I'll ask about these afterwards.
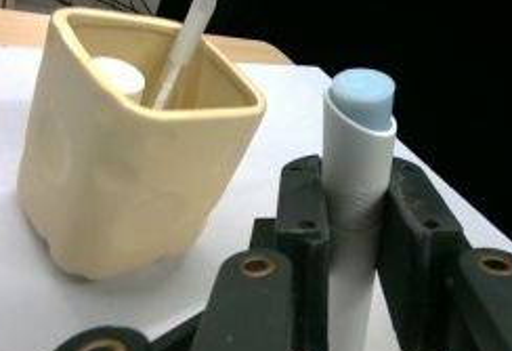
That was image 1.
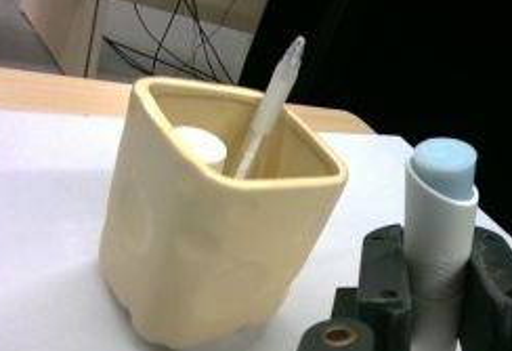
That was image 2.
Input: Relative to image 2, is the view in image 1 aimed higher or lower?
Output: Lower.
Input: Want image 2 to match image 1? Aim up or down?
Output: Down.
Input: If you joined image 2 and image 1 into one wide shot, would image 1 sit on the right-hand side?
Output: Yes.
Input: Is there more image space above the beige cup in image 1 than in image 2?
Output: No.
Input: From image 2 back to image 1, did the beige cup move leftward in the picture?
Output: Yes.
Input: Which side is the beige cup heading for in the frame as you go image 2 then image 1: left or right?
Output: Left.
